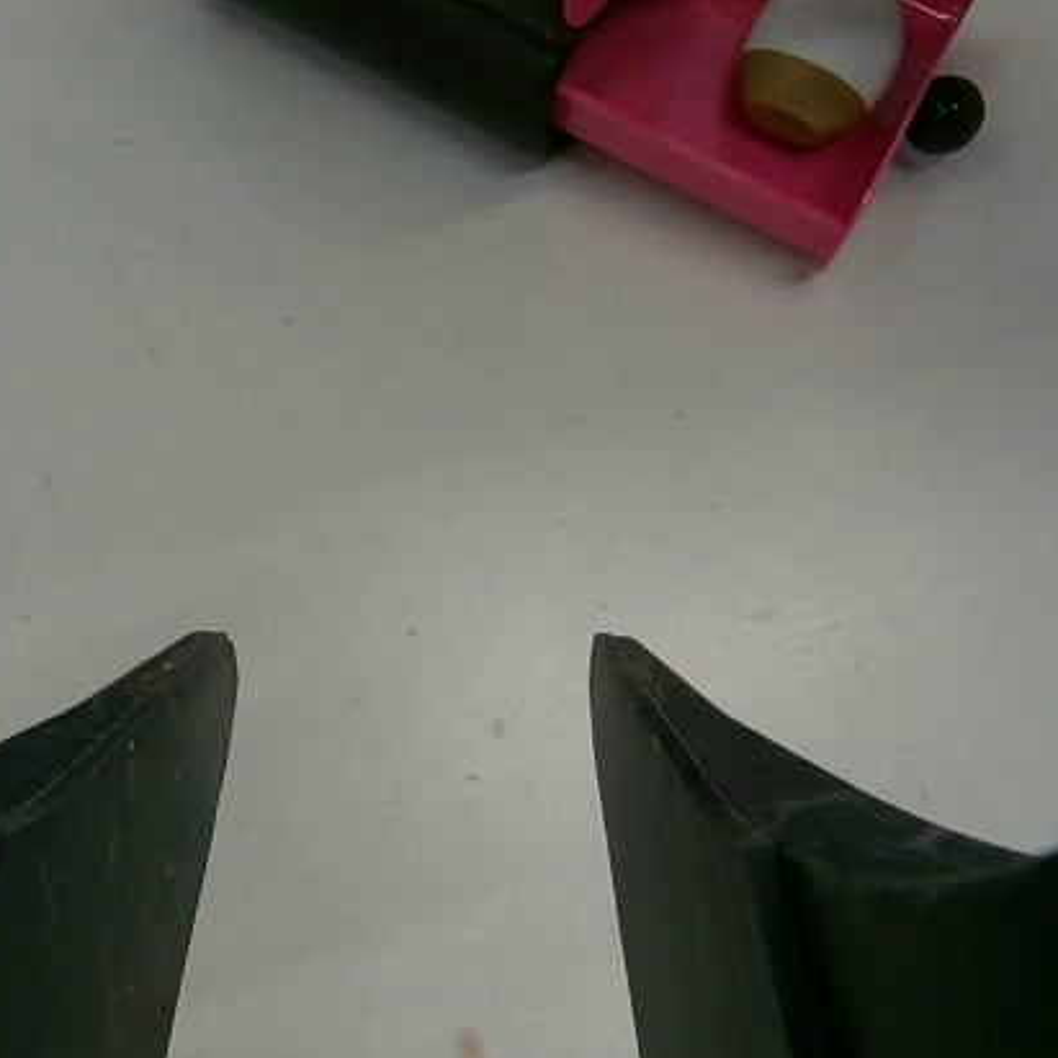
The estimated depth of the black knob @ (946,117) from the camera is 40.4 cm.
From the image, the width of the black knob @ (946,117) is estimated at 2.7 cm.
